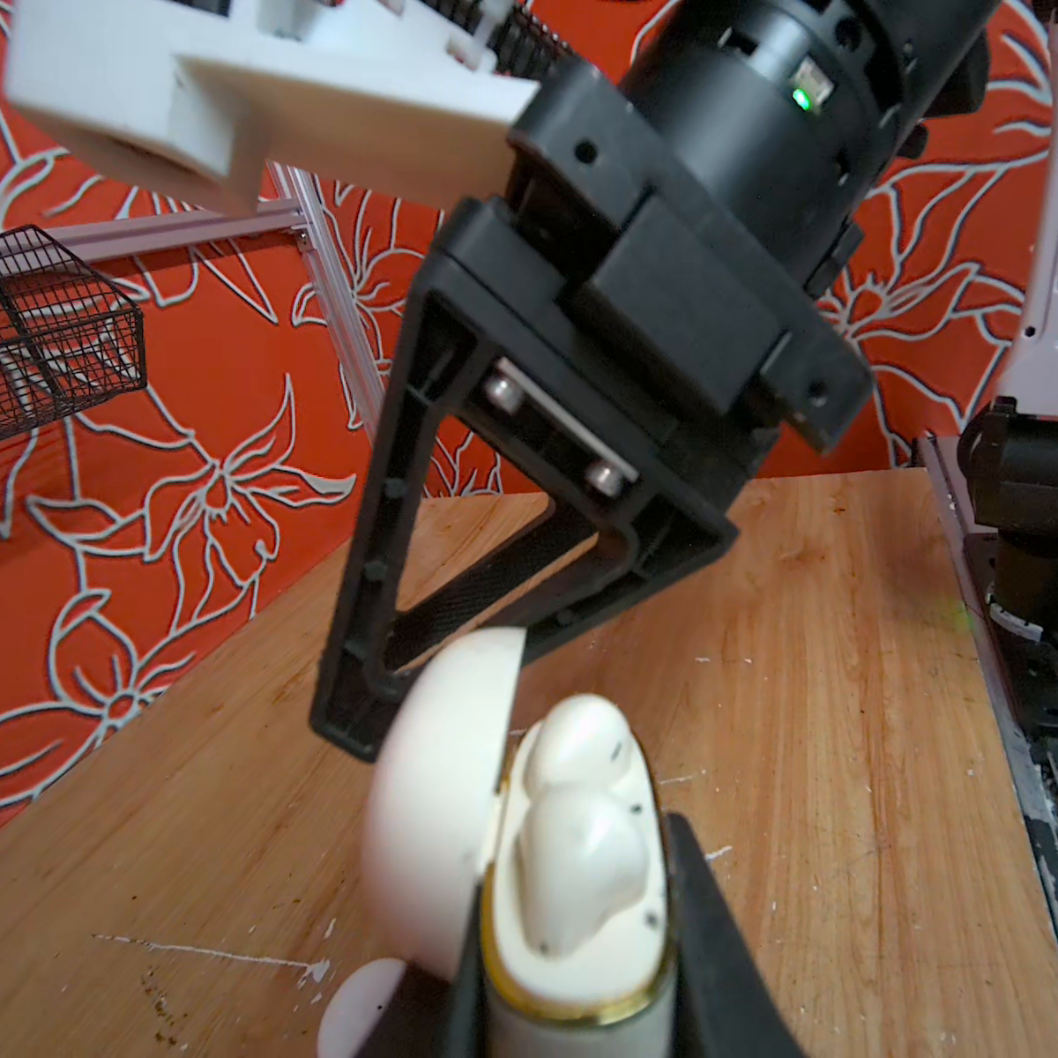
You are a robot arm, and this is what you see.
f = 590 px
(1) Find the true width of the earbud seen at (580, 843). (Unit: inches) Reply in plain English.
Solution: Best guess: 0.6in.
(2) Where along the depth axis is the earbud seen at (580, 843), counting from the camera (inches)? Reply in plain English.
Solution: Somewhere near 2.6in.
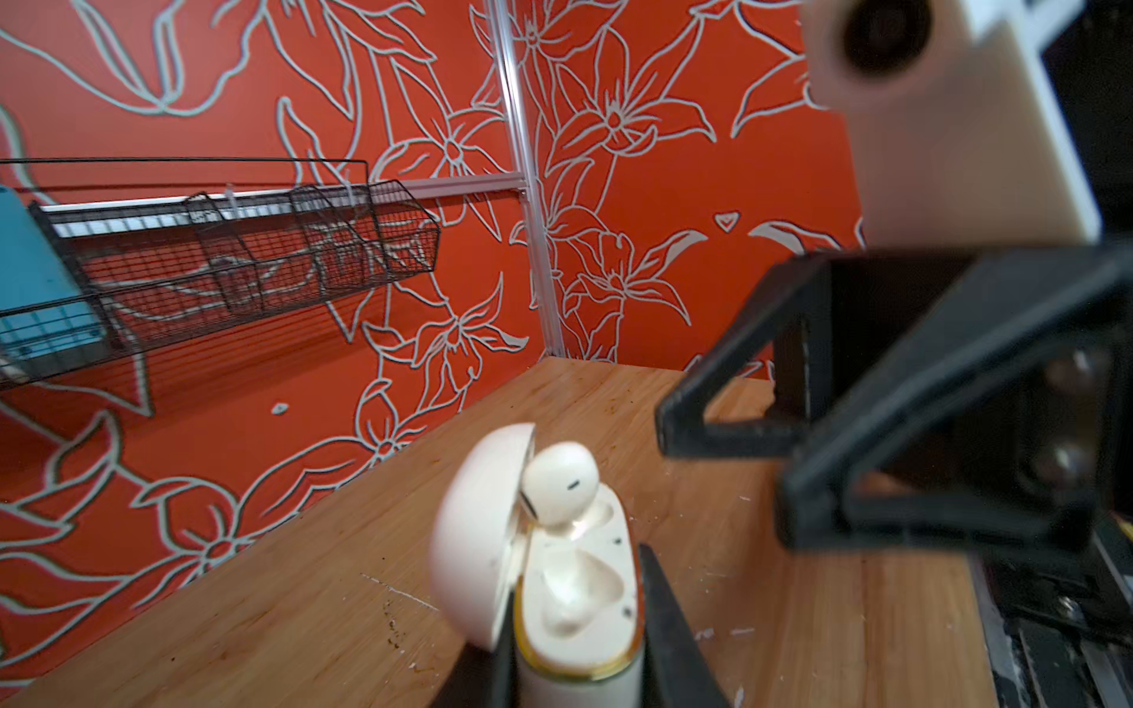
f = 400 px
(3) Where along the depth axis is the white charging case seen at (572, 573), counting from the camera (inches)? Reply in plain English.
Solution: Somewhere near 2.9in.
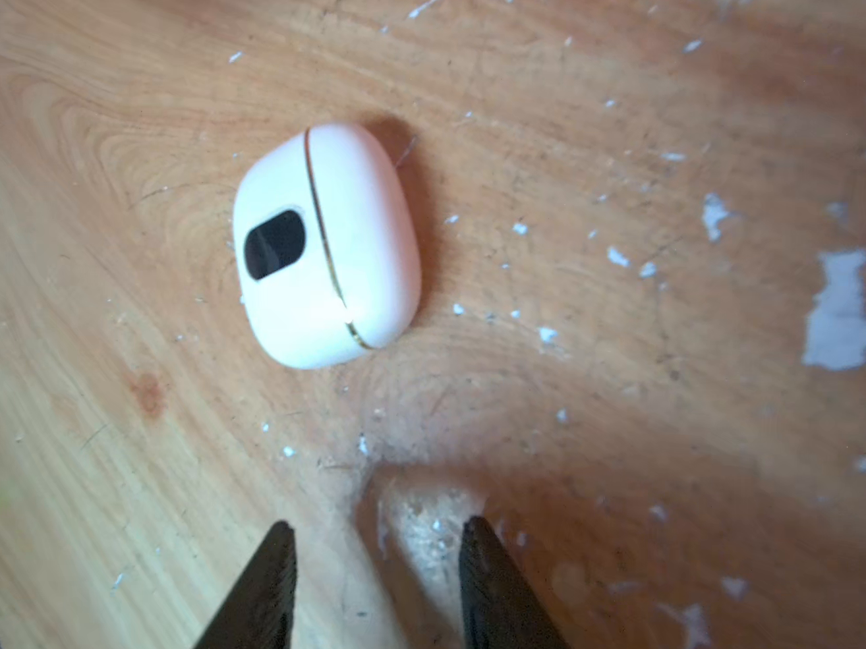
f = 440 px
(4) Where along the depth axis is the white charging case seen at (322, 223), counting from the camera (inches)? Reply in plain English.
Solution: Somewhere near 3.9in.
